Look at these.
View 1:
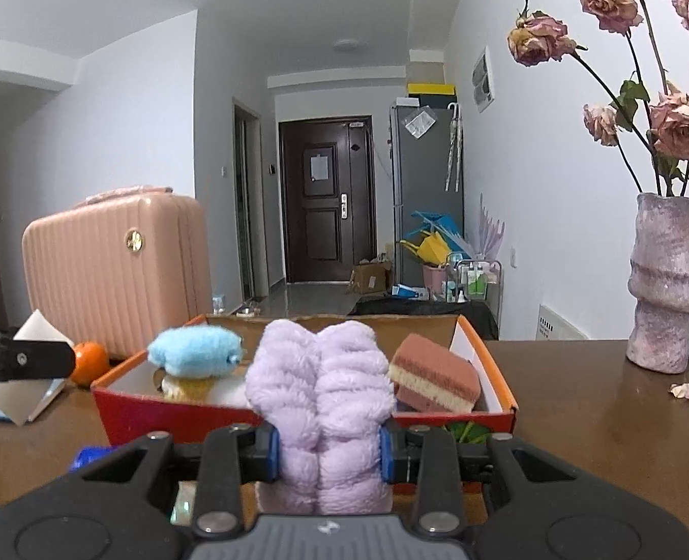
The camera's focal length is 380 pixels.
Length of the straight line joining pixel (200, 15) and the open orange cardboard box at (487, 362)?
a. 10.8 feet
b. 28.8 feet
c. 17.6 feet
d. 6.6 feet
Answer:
a.
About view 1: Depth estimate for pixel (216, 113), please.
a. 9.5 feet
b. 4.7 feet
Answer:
a.
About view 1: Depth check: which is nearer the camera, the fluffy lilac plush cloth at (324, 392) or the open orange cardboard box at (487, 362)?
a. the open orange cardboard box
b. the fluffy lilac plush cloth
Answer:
b.
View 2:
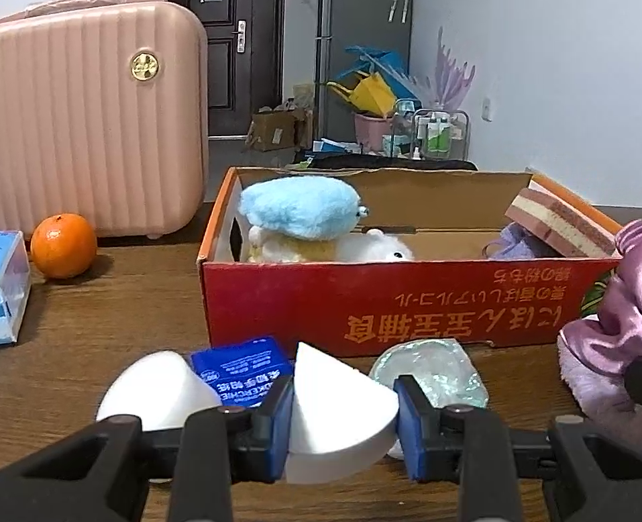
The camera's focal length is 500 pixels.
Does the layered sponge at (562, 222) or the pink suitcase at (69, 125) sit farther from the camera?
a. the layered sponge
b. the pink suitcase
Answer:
b.
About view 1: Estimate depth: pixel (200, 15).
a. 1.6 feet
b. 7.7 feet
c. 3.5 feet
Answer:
b.
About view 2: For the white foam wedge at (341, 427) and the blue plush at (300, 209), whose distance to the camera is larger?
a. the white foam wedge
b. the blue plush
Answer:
b.
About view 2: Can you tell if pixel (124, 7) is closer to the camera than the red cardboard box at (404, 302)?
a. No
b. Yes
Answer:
a.
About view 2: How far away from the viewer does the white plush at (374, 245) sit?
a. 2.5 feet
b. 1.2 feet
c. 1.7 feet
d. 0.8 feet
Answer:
b.
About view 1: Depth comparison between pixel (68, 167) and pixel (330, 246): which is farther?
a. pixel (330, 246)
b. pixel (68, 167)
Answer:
a.
